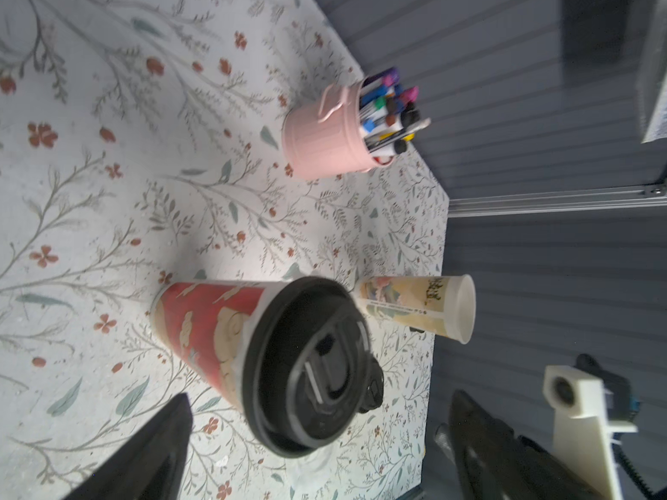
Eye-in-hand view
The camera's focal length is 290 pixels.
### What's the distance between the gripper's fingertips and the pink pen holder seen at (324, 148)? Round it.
About 11 inches from the pink pen holder seen at (324, 148).

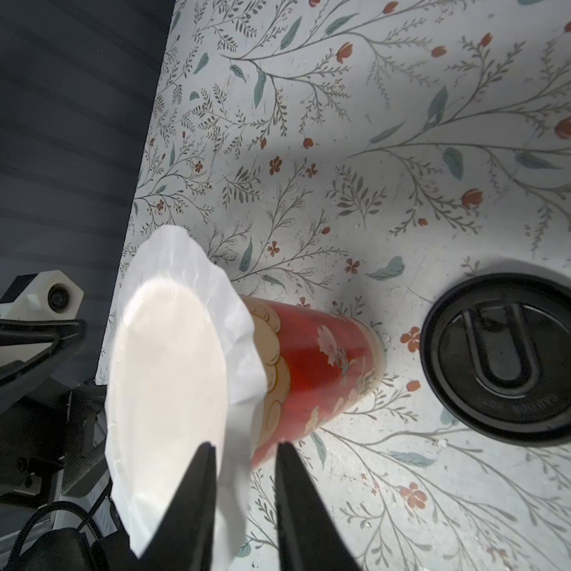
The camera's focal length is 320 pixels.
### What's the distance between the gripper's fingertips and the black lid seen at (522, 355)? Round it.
About 6 inches from the black lid seen at (522, 355).

